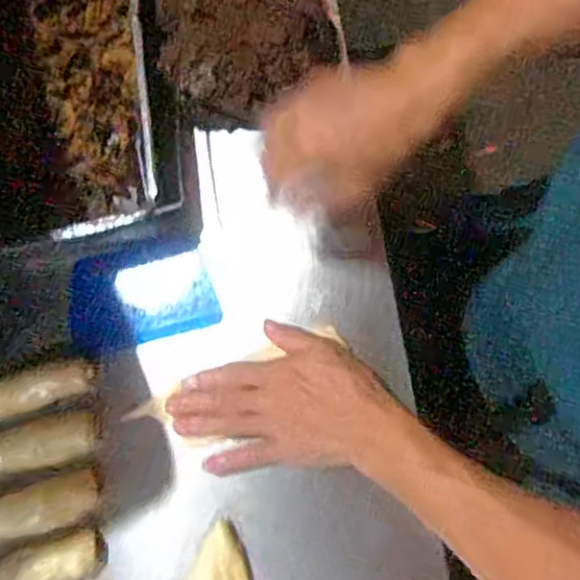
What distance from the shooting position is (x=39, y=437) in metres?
0.508

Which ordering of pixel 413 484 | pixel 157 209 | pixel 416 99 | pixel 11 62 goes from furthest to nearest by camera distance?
pixel 11 62 > pixel 157 209 > pixel 413 484 > pixel 416 99

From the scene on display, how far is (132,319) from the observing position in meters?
0.526

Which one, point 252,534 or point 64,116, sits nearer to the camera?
point 252,534

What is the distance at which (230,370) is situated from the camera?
1.623 ft

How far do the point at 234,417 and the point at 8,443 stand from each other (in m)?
0.188

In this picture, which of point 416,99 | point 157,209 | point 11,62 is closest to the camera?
point 416,99

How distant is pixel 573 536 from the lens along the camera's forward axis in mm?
362

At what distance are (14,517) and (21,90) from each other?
1.189 ft

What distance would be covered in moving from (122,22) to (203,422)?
37.7 centimetres

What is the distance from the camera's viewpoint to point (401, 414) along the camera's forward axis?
445 millimetres

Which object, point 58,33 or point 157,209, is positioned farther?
point 58,33

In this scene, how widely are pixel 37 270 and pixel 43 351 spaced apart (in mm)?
70

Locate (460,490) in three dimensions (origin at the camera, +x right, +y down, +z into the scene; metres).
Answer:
(0.109, 0.126, 0.399)

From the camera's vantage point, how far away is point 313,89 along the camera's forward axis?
14.53 inches

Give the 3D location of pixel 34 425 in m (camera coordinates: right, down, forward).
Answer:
(-0.211, 0.109, 0.509)

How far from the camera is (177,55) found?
1.671 feet

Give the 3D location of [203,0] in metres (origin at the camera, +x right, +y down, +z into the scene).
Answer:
(-0.079, -0.262, 0.515)

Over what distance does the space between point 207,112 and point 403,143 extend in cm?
22.0

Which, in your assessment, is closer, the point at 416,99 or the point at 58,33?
the point at 416,99

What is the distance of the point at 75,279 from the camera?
1.732 ft

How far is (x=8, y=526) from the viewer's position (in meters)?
0.490

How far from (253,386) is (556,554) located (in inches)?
9.19
